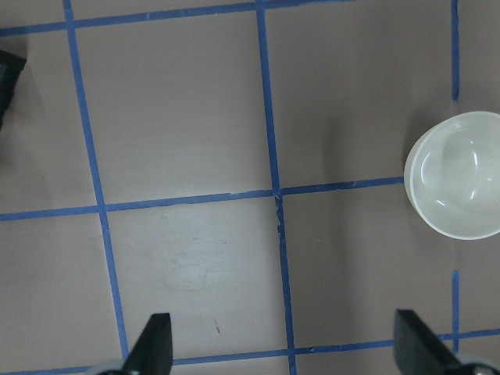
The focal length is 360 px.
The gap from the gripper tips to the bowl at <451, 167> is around forty-two centimetres.
